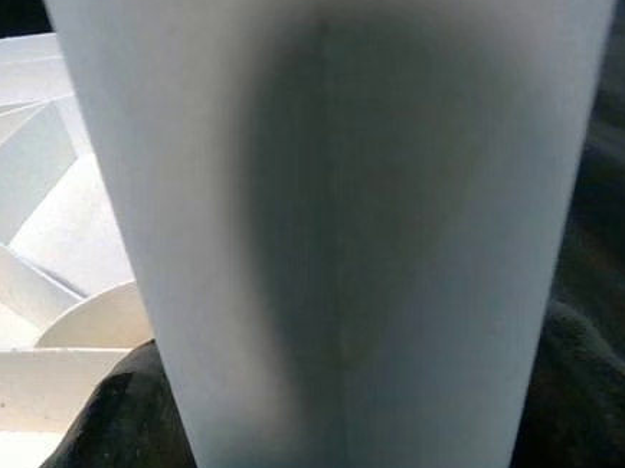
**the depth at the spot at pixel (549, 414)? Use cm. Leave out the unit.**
6.4

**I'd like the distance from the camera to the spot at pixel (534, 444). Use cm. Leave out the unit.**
6.5

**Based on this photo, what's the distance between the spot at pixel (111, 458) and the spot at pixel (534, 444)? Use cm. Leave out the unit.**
4.6

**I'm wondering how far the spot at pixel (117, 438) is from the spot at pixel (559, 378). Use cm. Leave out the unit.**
4.8

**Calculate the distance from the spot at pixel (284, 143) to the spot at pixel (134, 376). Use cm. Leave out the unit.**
3.7

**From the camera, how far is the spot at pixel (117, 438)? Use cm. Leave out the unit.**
6.1

